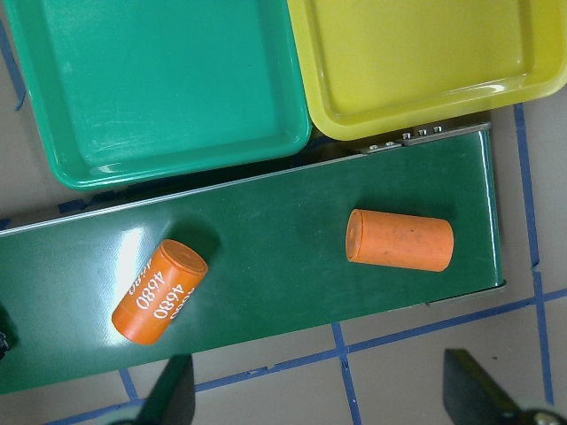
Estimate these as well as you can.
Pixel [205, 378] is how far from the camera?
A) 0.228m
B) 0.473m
B)
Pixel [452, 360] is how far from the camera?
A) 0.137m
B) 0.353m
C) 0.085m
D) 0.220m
A)
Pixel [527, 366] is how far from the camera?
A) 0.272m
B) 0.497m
B)
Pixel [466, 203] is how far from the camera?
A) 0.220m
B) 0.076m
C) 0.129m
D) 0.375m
D)
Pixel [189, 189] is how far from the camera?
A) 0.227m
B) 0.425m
B)
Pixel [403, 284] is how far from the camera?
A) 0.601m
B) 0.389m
B)
